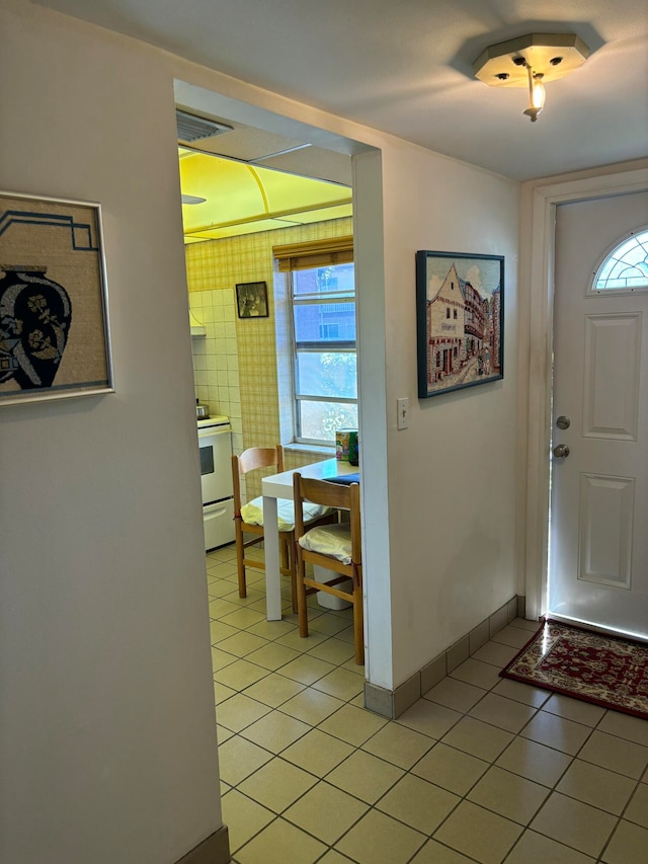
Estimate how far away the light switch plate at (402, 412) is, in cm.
248.6
